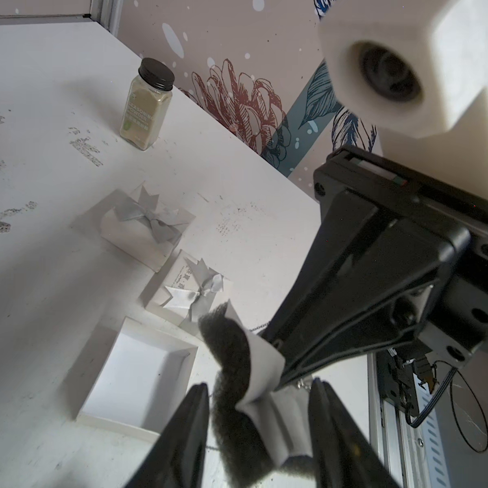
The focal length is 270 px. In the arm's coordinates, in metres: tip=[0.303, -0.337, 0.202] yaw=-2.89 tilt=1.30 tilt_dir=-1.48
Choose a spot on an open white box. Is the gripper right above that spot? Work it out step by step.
Open white box: pixel (136, 375)
Spot straight below the gripper: (259, 393)
Gap right in the picture: about -0.020 m
Gap up in the picture: about 0.060 m
Picture right, in the arm's axes = (cos(yaw), sin(yaw)) = (cos(-2.89), sin(-2.89)) = (-0.969, -0.249)
Picture up, in the arm's axes = (-sin(yaw), cos(yaw)) = (0.249, -0.969)
Move = gap right * picture right + gap up * picture up = -0.020 * (-0.969, -0.249) + 0.060 * (0.249, -0.969) = (0.034, -0.053) m
Target = tip + move = (0.303, -0.337) + (0.034, -0.053) = (0.337, -0.390) m
Distance to move = sqrt(0.034^2 + (-0.053)^2) = 0.063 m
Lined up (within 0.02 m)? 0.063 >= 0.02, so no
